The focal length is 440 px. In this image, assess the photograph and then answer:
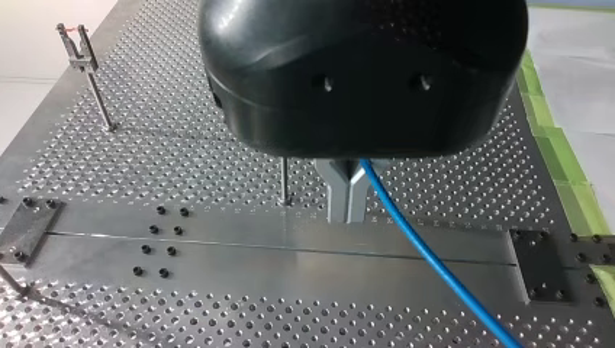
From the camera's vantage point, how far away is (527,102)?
752 millimetres

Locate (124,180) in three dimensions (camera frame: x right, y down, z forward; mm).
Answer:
(-260, -10, 610)

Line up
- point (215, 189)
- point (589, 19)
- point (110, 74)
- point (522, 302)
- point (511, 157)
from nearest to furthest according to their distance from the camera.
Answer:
point (522, 302) < point (215, 189) < point (511, 157) < point (110, 74) < point (589, 19)

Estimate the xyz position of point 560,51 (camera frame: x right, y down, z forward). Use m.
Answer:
(0.489, -0.268, 0.871)

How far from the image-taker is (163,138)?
26.33 inches

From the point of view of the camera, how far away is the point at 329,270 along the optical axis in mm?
526

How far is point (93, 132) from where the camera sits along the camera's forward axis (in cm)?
67.2

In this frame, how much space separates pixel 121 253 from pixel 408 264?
1.135ft

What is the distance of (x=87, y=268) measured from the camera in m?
0.516

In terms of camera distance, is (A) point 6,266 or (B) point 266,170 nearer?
(A) point 6,266

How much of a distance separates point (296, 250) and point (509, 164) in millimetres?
345

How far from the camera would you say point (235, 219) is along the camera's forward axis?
57.2 cm

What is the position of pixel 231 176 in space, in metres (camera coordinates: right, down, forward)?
(-0.115, -0.016, 0.622)

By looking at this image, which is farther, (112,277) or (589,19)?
(589,19)

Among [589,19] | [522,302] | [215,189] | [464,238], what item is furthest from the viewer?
[589,19]

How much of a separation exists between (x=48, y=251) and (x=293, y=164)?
32.8 centimetres

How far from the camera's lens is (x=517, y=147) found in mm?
675

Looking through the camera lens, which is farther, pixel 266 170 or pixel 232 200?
pixel 266 170

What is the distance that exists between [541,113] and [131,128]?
0.662 metres

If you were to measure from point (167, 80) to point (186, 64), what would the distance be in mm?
55

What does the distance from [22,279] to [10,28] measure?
653 millimetres

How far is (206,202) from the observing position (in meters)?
0.588

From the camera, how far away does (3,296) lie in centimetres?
48.9
